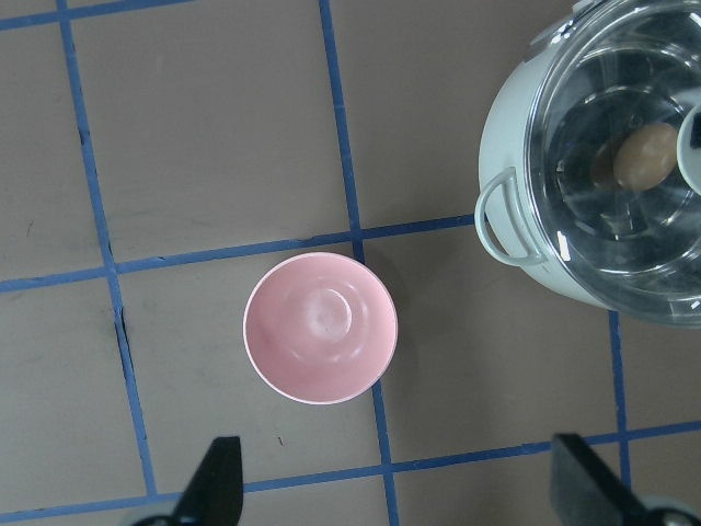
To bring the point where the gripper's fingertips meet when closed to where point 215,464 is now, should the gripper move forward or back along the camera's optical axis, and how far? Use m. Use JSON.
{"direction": "back", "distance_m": 0.033}

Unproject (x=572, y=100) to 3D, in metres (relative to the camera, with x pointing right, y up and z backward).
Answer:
(0.183, 0.136, -0.426)

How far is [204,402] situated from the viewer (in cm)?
50.2

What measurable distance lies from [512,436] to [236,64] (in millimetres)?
448

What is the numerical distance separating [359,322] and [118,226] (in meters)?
0.247

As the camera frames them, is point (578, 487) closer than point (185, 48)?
Yes

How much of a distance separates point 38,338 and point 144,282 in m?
0.119

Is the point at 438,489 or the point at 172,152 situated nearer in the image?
the point at 172,152

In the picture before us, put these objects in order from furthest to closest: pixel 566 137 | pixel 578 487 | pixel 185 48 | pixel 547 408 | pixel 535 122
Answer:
pixel 547 408 > pixel 185 48 > pixel 566 137 > pixel 535 122 > pixel 578 487

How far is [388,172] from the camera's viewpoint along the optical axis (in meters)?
0.479

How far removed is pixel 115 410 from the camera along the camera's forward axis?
502 mm

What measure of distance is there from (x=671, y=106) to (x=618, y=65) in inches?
2.50

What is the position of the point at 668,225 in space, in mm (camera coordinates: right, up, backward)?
(267, 31, -430)

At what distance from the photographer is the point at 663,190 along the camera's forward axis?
435mm

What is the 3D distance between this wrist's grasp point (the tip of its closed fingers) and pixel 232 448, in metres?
0.051

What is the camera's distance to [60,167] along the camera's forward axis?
477 millimetres

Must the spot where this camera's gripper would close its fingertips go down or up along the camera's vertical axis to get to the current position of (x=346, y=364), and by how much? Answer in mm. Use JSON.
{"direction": "down", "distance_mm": 37}

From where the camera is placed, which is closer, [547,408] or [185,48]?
[185,48]

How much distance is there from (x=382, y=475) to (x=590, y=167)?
13.88 inches

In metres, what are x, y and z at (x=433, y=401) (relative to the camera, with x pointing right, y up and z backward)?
(0.077, -0.138, -0.502)

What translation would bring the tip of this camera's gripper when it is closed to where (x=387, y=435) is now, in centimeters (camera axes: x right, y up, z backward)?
(2.0, -11.5, -34.6)

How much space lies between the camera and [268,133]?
0.475m

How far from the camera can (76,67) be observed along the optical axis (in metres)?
0.468

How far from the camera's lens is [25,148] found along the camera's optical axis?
475mm

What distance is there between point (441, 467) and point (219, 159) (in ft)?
1.224

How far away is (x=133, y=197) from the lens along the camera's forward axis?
1.576 ft

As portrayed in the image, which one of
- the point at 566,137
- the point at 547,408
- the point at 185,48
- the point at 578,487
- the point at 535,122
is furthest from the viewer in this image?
the point at 547,408
